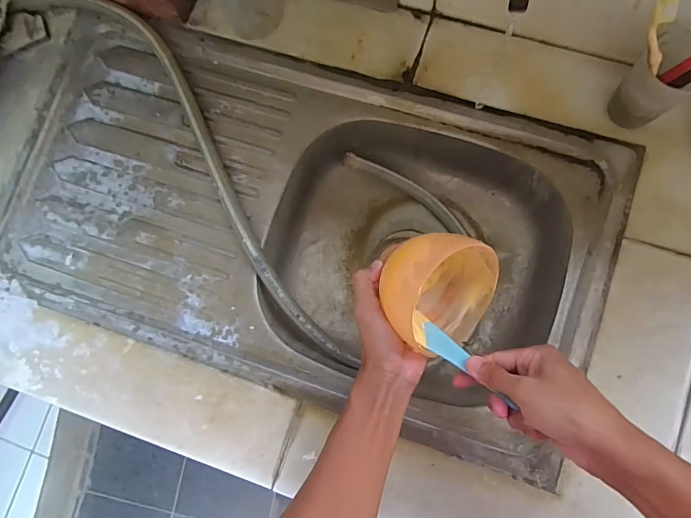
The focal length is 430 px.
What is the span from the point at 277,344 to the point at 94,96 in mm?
411

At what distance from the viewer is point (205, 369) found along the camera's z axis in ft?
1.637

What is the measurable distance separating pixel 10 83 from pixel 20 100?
2.4 centimetres

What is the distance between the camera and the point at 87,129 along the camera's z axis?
574 mm

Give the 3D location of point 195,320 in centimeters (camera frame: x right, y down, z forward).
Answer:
(-18.2, 7.5, 52.0)

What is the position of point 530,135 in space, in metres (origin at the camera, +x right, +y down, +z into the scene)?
(0.227, -0.150, 0.521)

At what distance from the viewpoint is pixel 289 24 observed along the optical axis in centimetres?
57.2

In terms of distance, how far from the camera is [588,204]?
503mm

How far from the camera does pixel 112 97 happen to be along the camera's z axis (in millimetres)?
583

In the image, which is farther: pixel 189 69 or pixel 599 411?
pixel 189 69

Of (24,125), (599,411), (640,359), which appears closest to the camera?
(599,411)

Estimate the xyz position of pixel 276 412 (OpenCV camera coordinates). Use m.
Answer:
(-0.079, 0.178, 0.489)

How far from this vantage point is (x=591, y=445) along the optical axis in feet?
0.956

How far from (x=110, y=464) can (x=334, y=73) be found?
4.520 ft

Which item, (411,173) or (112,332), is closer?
(112,332)

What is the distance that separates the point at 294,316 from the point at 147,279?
0.616 feet

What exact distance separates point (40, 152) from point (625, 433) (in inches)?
27.95

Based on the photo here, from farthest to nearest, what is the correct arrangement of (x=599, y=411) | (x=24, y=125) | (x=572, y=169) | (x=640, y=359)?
1. (x=24, y=125)
2. (x=572, y=169)
3. (x=640, y=359)
4. (x=599, y=411)

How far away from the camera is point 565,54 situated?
0.526m

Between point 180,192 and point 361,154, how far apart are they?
0.252 m

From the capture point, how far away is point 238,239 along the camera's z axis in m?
0.520

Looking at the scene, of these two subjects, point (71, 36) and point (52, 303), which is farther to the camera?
point (71, 36)

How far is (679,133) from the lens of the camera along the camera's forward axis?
0.493m
